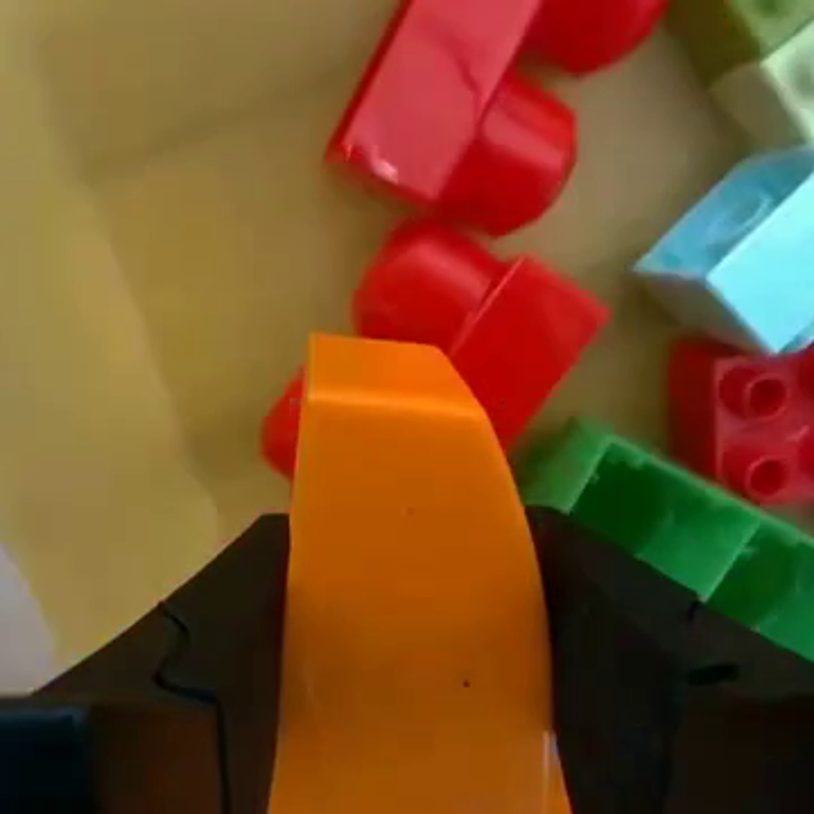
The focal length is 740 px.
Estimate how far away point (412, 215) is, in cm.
15.2
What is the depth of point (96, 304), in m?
0.16
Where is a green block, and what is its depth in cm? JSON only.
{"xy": [765, 573], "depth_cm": 13.6}
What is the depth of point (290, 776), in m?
0.08
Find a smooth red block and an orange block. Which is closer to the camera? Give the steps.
Smooth red block: pixel (448, 297), depth ≈ 13.0 cm
Orange block: pixel (419, 647), depth ≈ 8.1 cm
Compare the depths: 8.1 < 13.0
Closer: orange block
